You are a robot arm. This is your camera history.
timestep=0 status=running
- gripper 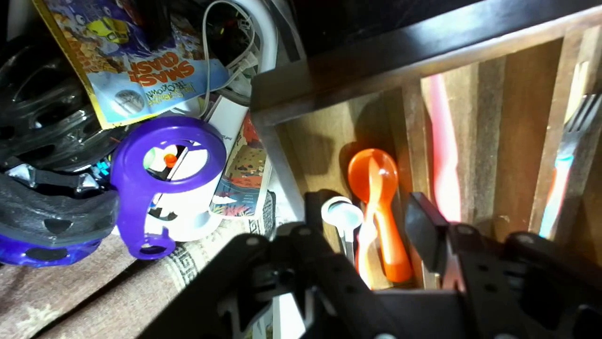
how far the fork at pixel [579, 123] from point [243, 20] 573 millimeters
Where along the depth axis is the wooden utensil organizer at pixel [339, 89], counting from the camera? 155 millimeters
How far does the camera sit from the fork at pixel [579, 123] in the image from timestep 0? 227 millimeters
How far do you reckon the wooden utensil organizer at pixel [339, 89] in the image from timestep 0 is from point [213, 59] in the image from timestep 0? 578 millimeters
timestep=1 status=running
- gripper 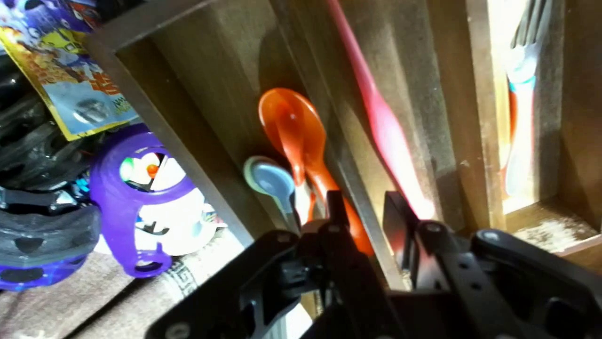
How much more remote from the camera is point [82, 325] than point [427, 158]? 514 millimeters
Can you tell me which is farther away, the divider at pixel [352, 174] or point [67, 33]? point [67, 33]
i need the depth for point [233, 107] 193 millimeters
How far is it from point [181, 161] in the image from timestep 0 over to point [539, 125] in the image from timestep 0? 628 millimeters
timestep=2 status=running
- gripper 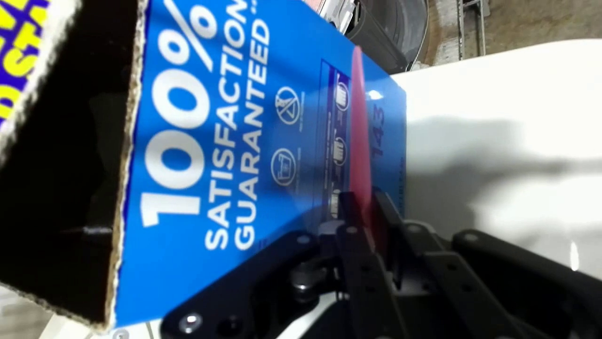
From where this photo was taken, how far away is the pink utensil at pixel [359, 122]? 173 millimeters
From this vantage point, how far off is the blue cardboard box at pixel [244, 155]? 151 millimeters
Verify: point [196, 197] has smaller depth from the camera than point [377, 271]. no
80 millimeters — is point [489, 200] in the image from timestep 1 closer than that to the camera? no
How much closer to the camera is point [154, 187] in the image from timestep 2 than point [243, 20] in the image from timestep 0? 531 millimeters
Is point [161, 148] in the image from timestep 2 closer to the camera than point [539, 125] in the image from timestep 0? yes
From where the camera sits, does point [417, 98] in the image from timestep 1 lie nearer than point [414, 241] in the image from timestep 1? no
